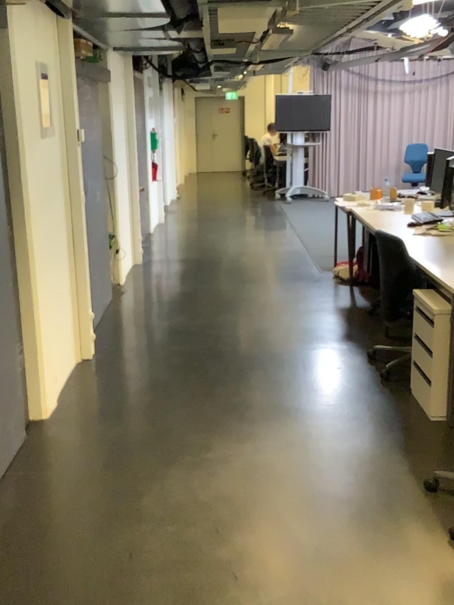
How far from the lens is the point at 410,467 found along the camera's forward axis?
3.46 meters

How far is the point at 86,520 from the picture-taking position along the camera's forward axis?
3.05m

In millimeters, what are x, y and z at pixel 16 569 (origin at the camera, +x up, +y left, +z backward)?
(-965, 760, -2715)

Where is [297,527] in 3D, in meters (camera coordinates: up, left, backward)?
(-0.89, -0.28, -2.98)

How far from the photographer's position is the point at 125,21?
4.94 m

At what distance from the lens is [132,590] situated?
8.51ft

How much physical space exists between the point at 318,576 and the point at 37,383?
206 cm

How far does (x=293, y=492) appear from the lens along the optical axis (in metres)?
3.25

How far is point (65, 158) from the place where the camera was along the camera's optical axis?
15.3 feet

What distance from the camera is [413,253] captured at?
14.3ft

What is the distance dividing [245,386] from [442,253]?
1411mm

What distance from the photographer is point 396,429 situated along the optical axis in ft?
12.8

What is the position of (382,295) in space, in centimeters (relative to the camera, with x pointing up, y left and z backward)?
(5, -102, -499)

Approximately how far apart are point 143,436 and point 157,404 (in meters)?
0.43

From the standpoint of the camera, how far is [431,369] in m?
3.87
